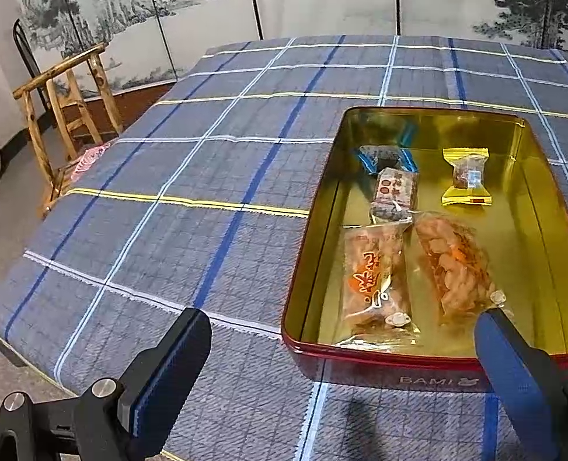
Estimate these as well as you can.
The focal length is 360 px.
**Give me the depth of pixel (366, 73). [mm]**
About 484mm.

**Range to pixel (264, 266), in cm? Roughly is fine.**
About 28cm.

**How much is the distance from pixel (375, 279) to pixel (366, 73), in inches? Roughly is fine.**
About 15in.

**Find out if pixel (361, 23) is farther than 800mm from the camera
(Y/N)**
Y.

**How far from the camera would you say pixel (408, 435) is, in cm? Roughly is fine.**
About 17cm.

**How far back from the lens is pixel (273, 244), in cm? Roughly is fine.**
About 29cm.

